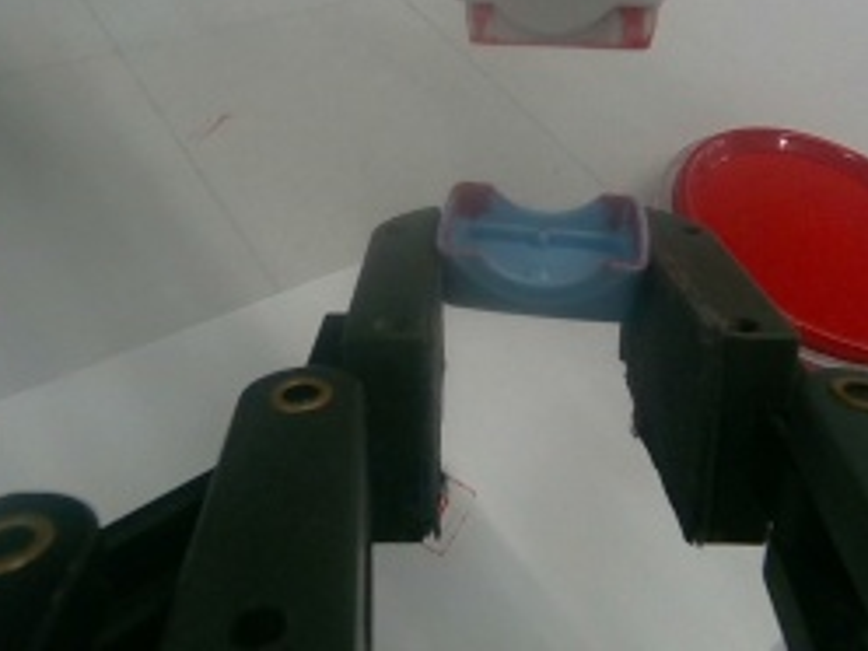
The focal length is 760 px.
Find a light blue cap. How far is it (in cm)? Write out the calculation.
Pixel: (551, 253)
Opposite edges: (536, 312), (545, 211)
Span in the image = √((545 - 536)² + (312 - 211)²) = 101 px
Actual span ≈ 1.1 cm
Distance from the camera = focal length · actual span / span in the image = 760 · 1.1 / 101 = 8.3 cm
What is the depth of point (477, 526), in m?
0.136
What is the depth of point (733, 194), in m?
0.191
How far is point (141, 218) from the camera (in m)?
0.171
